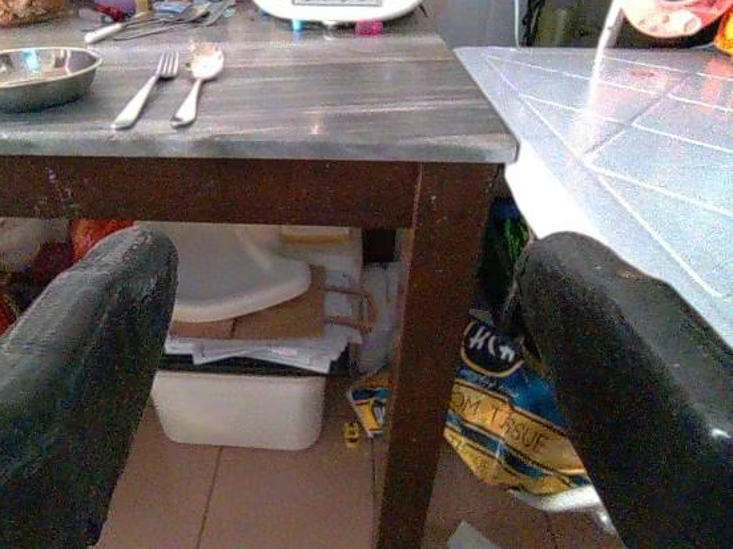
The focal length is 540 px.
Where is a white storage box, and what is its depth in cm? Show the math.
Pixel: (237, 410)
Endpoints: (156, 407), (323, 414)
Size in pixels = sqrt((323 - 156)^2 + (414 - 407)^2) = 167 px
Actual size: about 29.1 cm
Distance from the camera = focal length * actual size / size in pixels = 540 * 29.1 / 167 = 94.1 cm
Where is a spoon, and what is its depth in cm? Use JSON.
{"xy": [208, 57], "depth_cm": 54.5}
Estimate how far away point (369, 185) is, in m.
0.439
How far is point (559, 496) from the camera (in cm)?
67.5
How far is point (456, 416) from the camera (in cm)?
81.3
